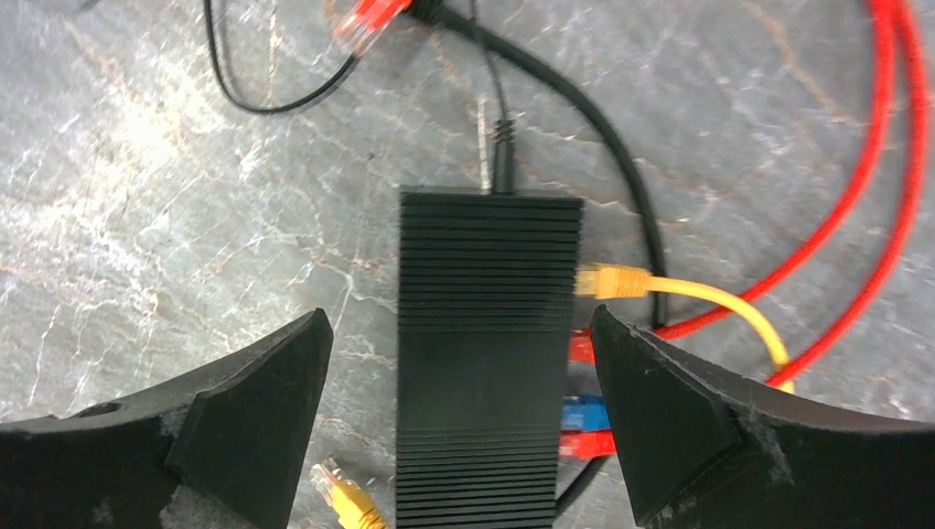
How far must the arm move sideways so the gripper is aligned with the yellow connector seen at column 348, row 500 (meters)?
Roughly 0.045 meters left.
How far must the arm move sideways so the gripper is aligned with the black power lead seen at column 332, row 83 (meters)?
Roughly 0.046 meters left.
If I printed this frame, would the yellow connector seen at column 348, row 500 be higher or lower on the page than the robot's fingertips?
In the frame, the yellow connector seen at column 348, row 500 appears lower than the robot's fingertips.
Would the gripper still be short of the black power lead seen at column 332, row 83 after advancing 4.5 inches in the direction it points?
nope
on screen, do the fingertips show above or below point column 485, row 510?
In the shot, the fingertips are above point column 485, row 510.
